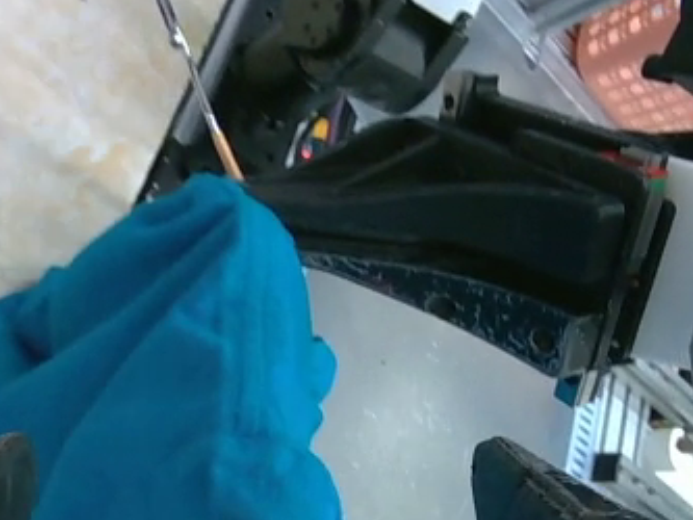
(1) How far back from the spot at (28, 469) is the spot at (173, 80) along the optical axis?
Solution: Close to 40.4 centimeters.
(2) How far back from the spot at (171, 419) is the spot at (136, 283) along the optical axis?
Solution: Close to 5.3 centimeters.
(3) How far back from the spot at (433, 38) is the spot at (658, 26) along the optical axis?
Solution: Close to 34.6 centimeters.
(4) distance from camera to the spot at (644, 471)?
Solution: I'd estimate 84.4 centimeters.
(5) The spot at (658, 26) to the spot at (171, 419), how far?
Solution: roughly 76.7 centimeters
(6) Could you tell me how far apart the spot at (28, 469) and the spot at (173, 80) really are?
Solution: Around 43.7 centimeters, point to point.
